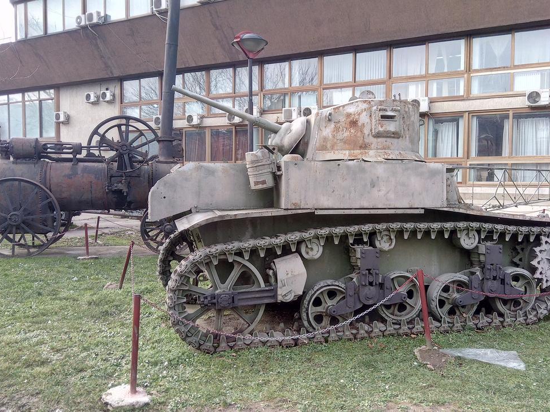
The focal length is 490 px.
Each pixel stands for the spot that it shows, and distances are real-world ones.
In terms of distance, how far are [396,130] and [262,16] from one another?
1192 cm

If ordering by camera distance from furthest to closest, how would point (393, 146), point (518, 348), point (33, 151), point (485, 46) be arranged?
point (485, 46)
point (33, 151)
point (393, 146)
point (518, 348)

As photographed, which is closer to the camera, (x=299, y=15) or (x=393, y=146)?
(x=393, y=146)

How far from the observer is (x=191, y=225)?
5.54 metres

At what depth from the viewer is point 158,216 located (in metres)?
6.62

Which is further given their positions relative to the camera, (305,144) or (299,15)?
(299,15)

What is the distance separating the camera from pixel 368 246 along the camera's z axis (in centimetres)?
654

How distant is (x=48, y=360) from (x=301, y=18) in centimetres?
1425

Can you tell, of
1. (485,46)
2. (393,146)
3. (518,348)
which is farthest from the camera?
(485,46)

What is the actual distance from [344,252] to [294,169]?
155 cm

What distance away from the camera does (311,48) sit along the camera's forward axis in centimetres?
1730

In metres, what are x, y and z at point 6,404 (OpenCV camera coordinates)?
(-2.46, 1.82, 4.58)

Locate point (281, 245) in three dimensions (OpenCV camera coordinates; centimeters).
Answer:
(9, 50, 615)

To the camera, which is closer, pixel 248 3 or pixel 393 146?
pixel 393 146

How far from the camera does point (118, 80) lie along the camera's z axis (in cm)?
2157

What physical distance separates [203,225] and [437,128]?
1213 cm

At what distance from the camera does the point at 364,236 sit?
6.36 metres

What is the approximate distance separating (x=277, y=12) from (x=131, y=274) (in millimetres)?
10872

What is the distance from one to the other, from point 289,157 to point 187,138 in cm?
1474

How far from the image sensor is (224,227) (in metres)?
6.41

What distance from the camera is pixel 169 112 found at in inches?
559

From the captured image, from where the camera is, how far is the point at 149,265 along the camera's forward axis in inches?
455

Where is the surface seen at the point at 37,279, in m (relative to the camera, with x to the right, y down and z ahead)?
(-4.72, 1.48, 9.94)
